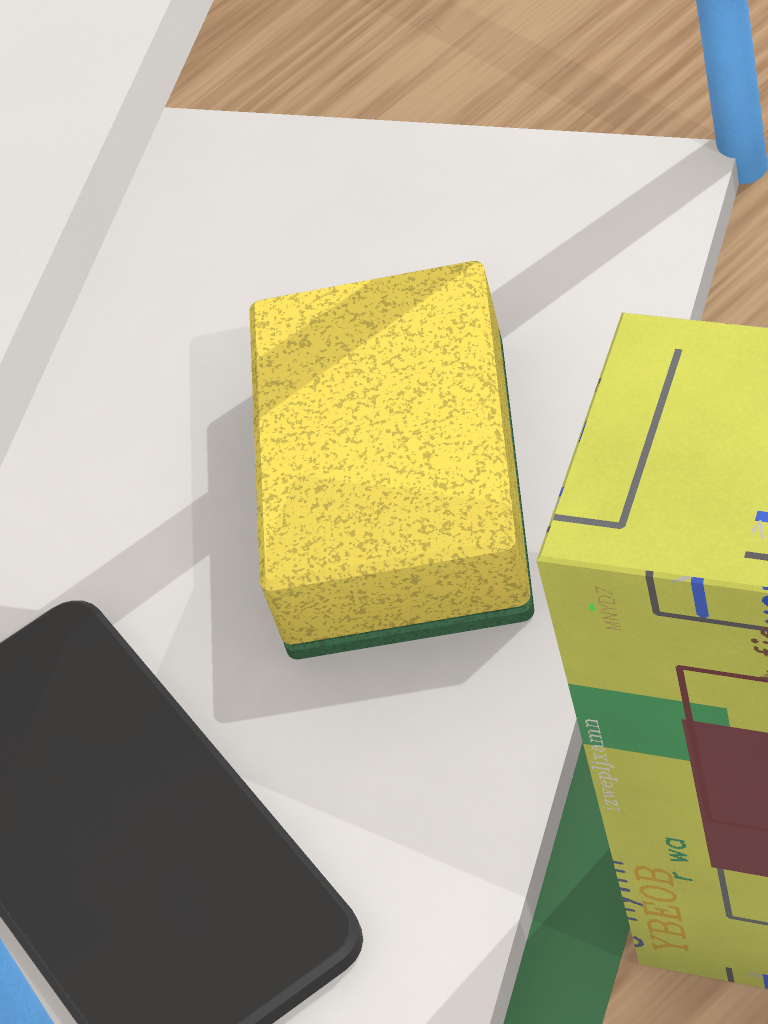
**Work out how far the sponge at (386, 463) is from the camera's viewpoint.**
Looking through the camera, the sponge at (386, 463) is about 70.1 centimetres away.

**Find the real distance, not the image one, between the sponge at (386, 463) and pixel (449, 325).**
Going straight from the sponge at (386, 463) to pixel (449, 325) covers 4.9 centimetres.

**Next, the distance between pixel (358, 234) and pixel (313, 835).**
As the crow flies, pixel (358, 234) to pixel (313, 835) is 21.0 centimetres.

**Is pixel (356, 571) more distant from the camera than 34 centimetres? Answer yes or no.**
yes

**If you measured from the camera, would pixel (152, 146) or pixel (313, 835) be closer?**
Comparing pixel (152, 146) with pixel (313, 835), the nearer to the camera is pixel (313, 835).

**What's the camera depth reading for pixel (449, 325)?**
In this image, the depth of pixel (449, 325) is roughly 72.7 centimetres.

**Which object lies further away from the lens, pixel (358, 234) or pixel (365, 742)?**
Of pixel (358, 234) and pixel (365, 742), the one with the larger depth is pixel (358, 234).

